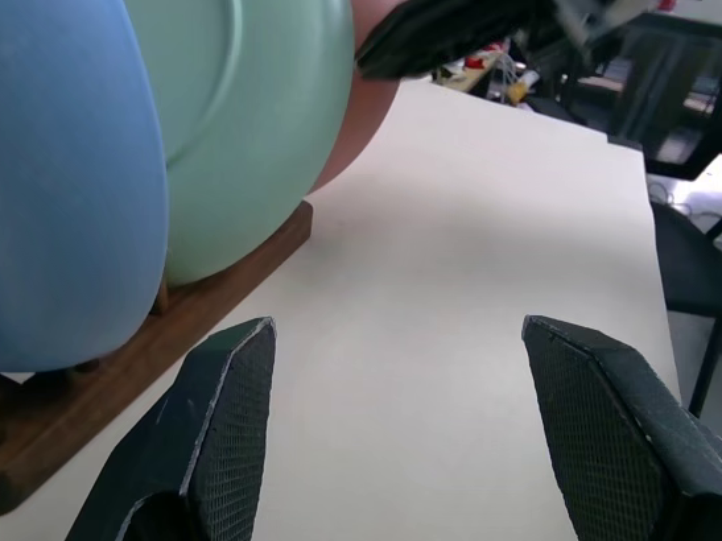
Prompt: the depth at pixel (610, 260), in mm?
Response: 362 mm

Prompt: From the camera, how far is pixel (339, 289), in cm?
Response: 28.2 cm

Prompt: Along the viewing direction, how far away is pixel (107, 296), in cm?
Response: 13.2 cm

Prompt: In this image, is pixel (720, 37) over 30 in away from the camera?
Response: Yes

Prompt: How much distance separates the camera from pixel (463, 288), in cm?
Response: 30.2 cm

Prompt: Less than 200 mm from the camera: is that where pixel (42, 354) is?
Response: Yes

